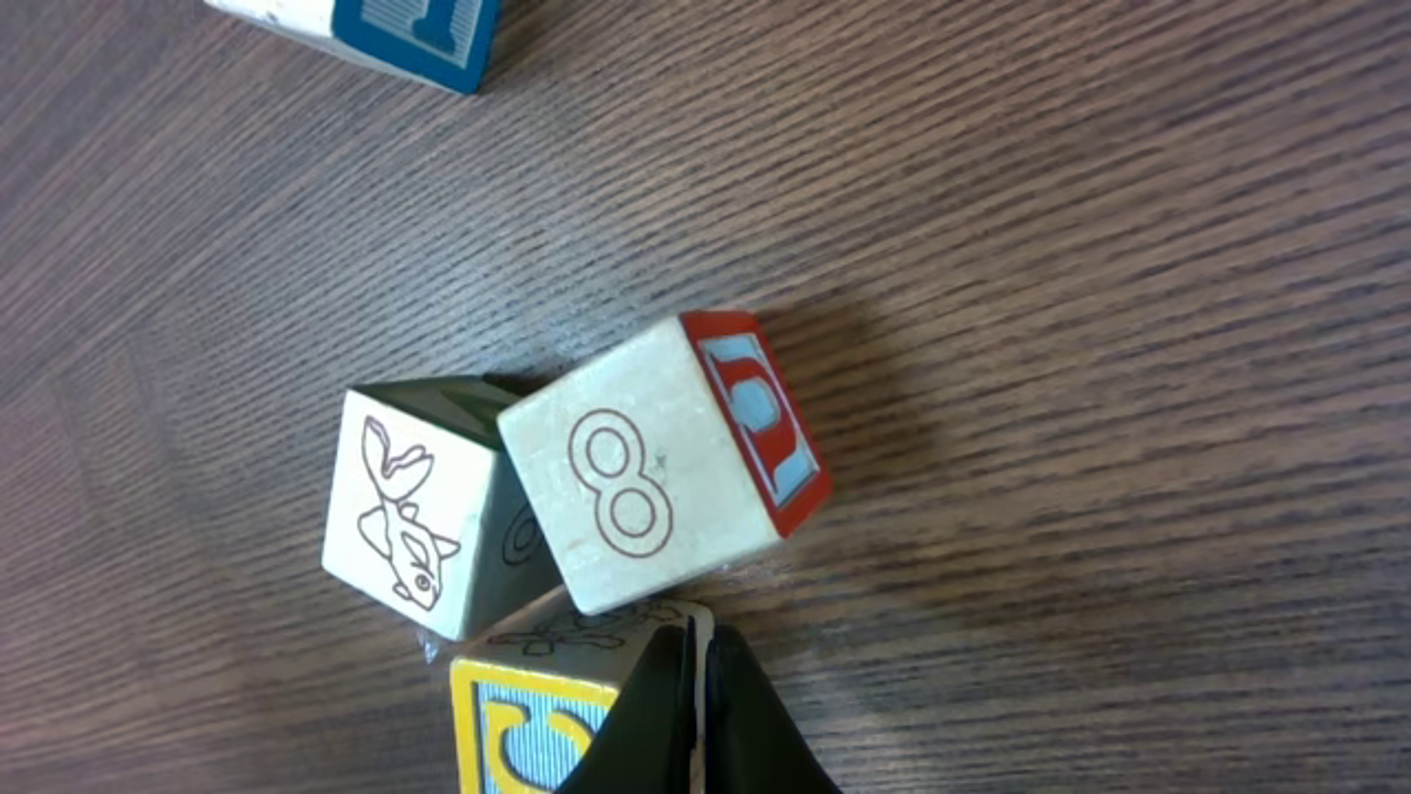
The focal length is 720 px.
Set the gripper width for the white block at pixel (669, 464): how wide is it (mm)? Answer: 38 millimeters
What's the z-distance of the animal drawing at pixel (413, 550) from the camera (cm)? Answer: 10.3 centimeters
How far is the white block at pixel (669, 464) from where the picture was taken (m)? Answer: 0.085 meters
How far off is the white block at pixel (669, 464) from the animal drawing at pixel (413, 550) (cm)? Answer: 4.4 centimeters
